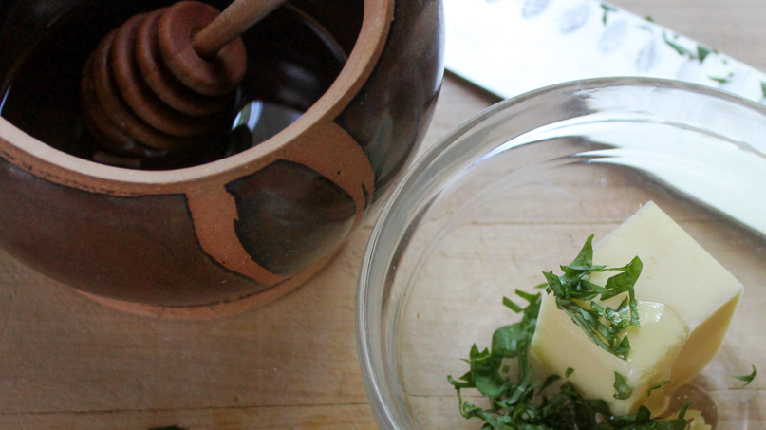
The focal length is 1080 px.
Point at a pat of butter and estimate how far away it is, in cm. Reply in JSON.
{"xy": [665, 316], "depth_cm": 22.2}
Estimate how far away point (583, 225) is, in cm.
26.8
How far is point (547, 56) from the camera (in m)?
0.276
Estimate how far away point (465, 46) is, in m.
0.274
